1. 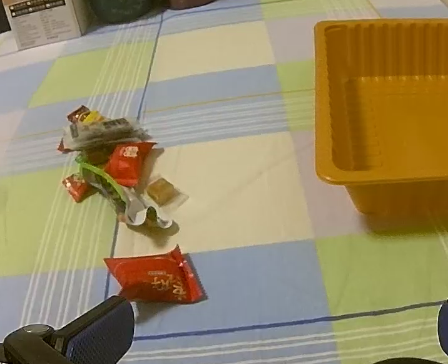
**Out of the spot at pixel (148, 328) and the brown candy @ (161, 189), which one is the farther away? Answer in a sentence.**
That would be the brown candy @ (161, 189).

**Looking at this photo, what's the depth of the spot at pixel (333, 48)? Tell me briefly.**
About 51.6 cm.

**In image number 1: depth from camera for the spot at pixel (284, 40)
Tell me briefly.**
About 64.0 cm from the camera.

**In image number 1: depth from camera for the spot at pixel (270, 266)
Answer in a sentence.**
The camera is 36.1 cm from the spot at pixel (270, 266).

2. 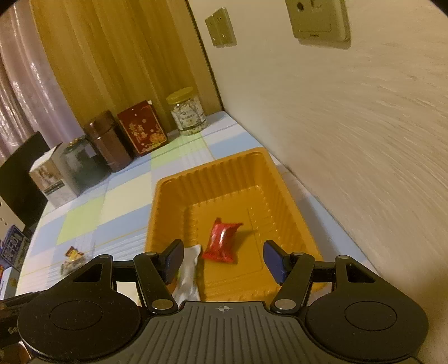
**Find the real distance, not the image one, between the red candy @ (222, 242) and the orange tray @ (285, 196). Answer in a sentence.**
I'd say 11.0 cm.

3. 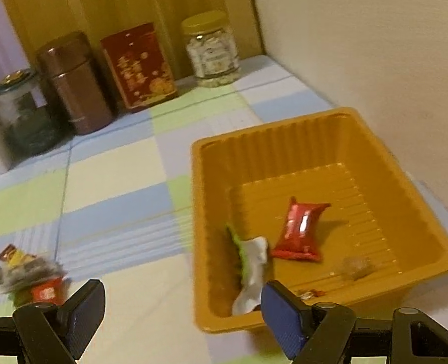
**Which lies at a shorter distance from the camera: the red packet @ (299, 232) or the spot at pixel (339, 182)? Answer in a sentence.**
That would be the red packet @ (299, 232).

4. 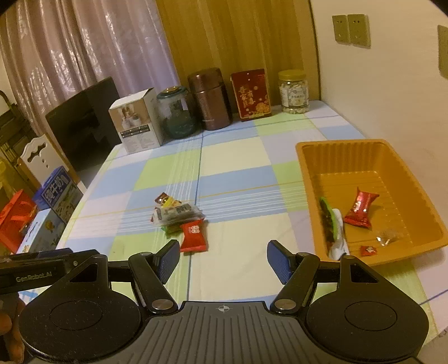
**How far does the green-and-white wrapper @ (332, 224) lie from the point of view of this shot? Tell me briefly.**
28.1 cm or so.

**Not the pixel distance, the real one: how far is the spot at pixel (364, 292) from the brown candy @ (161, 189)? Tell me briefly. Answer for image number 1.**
Around 20.8 cm.

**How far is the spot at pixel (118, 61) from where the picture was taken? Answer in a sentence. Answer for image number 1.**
That's 68.8 cm.

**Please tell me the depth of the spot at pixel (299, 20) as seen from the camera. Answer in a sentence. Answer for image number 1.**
It's 68.7 cm away.

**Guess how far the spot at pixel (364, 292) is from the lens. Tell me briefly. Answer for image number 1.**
32.6 cm or so.

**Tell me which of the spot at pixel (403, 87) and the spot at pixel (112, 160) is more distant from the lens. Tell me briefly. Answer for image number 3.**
The spot at pixel (112, 160).

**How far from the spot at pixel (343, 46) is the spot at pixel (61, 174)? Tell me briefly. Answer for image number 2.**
About 79.0 cm, straight-line.

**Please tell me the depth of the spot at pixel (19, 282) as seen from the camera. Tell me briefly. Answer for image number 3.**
Roughly 39.2 cm from the viewpoint.

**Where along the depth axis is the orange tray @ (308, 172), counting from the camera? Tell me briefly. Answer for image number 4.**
Roughly 32.4 cm from the viewpoint.

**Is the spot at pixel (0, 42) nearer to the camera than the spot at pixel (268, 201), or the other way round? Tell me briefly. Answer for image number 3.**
The spot at pixel (268, 201), it seems.

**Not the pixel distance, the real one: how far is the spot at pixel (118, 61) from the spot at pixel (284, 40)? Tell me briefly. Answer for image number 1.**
Straight line: 25.1 cm.

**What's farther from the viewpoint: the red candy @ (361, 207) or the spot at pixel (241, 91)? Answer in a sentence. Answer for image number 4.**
The spot at pixel (241, 91) lies farther out.

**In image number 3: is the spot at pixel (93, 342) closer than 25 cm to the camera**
Nope.

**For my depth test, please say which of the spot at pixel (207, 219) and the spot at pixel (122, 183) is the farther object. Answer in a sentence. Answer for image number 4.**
The spot at pixel (122, 183) is further away.

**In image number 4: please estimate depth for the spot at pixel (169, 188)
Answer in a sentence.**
Its depth is about 49.8 cm.

